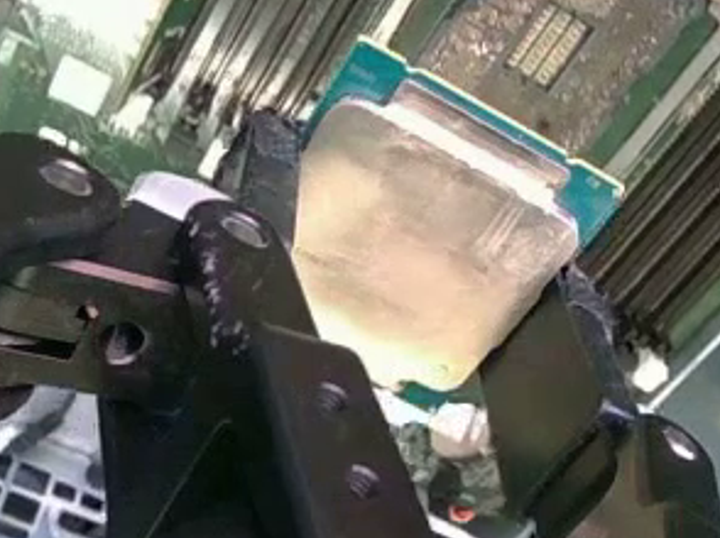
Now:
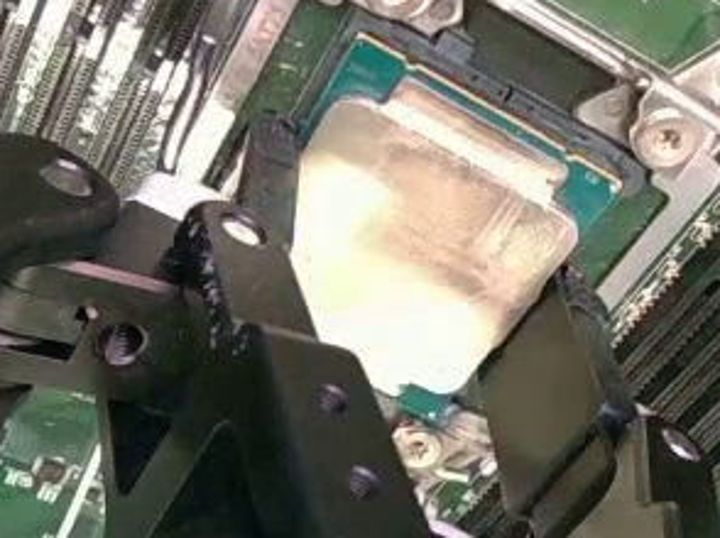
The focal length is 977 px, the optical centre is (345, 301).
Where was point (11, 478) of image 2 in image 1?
hidden
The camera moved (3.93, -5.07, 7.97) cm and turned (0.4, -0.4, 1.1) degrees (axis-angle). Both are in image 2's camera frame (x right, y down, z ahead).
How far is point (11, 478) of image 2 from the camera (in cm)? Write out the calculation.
Same point in image 1: hidden, so can't triangulate
Depth by eye ≈ 18.9 cm
